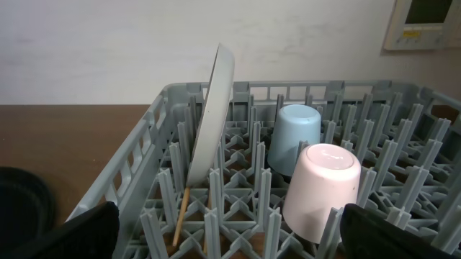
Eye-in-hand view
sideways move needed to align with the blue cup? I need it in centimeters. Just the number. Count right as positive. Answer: +8.8
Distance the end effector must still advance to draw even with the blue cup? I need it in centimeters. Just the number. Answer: 20.4
